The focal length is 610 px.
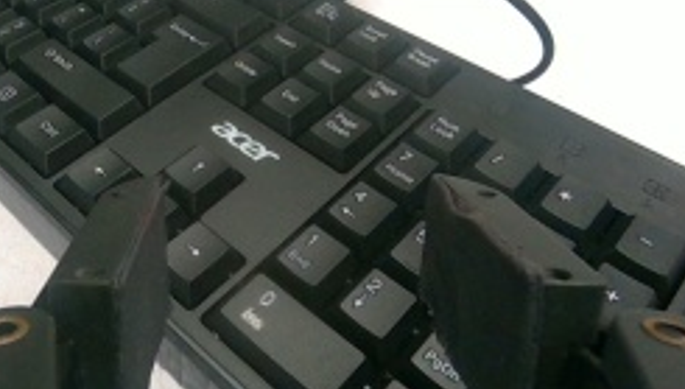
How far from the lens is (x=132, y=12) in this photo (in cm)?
20.2

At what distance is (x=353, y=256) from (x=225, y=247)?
1.24 inches

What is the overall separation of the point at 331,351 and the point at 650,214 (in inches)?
3.68

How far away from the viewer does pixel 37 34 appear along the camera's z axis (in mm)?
193

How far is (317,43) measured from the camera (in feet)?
0.677

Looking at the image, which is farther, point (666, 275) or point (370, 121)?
point (370, 121)

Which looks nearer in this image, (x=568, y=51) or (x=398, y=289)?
(x=398, y=289)

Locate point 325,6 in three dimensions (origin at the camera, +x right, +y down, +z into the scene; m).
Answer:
(-0.006, -0.065, 0.211)

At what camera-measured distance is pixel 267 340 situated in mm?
131

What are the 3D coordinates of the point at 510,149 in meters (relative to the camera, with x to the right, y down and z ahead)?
(0.045, -0.012, 0.176)

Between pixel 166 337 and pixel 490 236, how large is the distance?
0.090 meters

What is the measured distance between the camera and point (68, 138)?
16.3 cm

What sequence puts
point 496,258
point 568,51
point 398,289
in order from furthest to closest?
point 568,51 → point 398,289 → point 496,258

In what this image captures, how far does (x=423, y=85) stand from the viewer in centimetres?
19.1

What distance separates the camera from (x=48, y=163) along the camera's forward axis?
6.24 inches

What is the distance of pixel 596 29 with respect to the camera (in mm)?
258

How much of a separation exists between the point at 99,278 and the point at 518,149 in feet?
0.439

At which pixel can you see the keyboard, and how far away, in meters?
[71, 34], 0.194 meters
